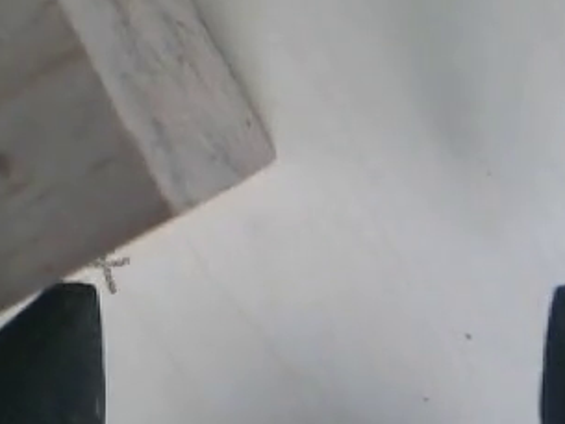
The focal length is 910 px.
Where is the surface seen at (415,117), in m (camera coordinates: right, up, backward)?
(0.021, 0.015, -0.144)

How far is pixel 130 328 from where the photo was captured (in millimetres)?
158

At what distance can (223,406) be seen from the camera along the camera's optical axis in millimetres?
157

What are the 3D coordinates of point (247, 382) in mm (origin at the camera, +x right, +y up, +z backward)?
(-6, -28, -156)

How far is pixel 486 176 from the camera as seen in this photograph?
0.143 meters

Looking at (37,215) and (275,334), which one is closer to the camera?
(37,215)

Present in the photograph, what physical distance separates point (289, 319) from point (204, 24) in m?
0.050

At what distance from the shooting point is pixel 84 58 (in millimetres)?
88

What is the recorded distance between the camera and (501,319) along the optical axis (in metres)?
0.146

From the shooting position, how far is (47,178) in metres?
0.091

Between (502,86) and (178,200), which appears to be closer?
(178,200)

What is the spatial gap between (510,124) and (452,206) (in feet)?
0.052

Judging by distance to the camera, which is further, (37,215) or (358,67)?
(358,67)

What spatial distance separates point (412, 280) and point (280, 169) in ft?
0.090

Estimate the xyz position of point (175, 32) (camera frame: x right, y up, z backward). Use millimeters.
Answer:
(-15, 25, -125)

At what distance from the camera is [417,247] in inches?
5.77

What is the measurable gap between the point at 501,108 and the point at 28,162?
0.256 ft

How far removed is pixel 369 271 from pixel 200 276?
2.8 cm

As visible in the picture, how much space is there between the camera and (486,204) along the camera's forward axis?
0.471ft

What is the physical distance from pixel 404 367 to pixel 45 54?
8.5cm

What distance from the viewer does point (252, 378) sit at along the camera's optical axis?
6.12 inches
